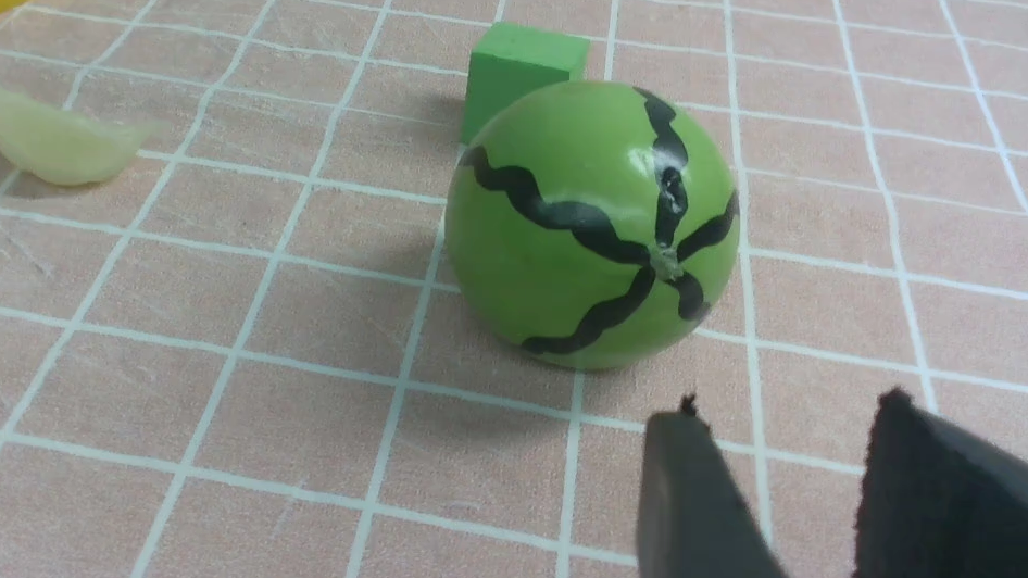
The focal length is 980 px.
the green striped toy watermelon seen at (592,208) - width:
6.3 cm
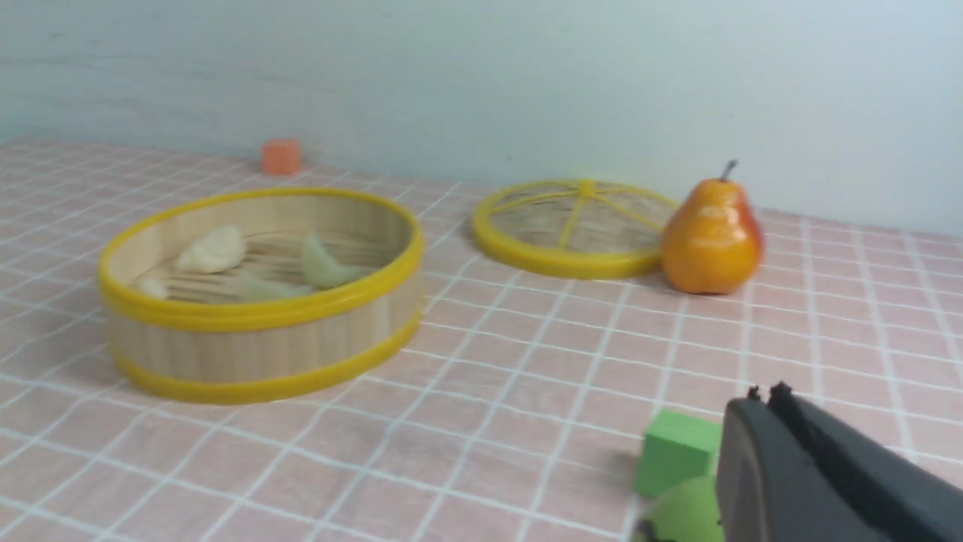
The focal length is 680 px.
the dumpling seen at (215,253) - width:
5.4 cm
